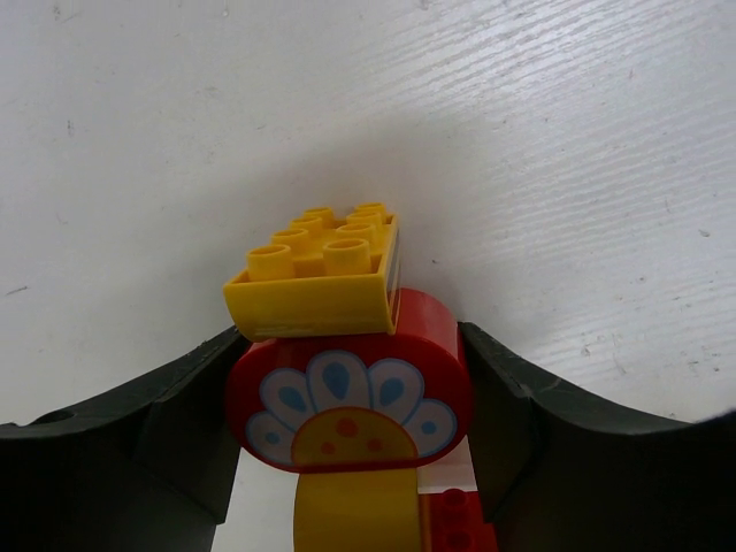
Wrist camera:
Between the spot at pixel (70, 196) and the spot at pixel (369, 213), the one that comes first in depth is the spot at pixel (369, 213).
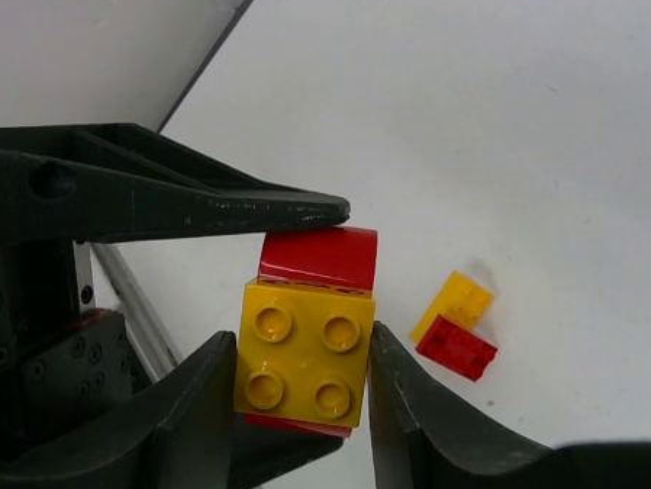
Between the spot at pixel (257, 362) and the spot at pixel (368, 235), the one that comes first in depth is the spot at pixel (257, 362).
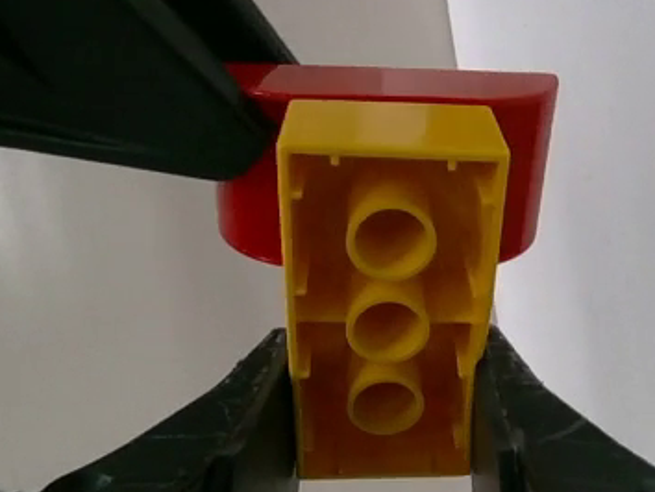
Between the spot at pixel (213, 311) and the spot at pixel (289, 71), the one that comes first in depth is the spot at pixel (289, 71).
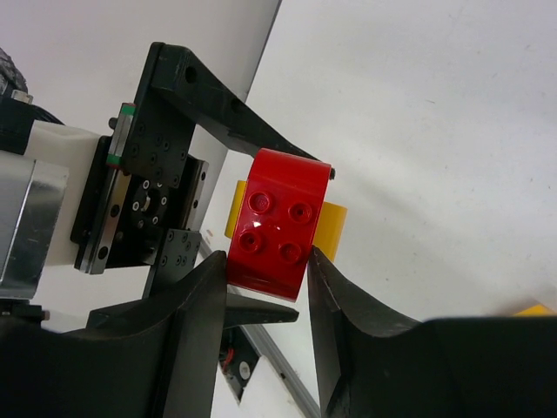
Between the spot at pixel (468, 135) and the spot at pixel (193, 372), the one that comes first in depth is the spot at pixel (193, 372).
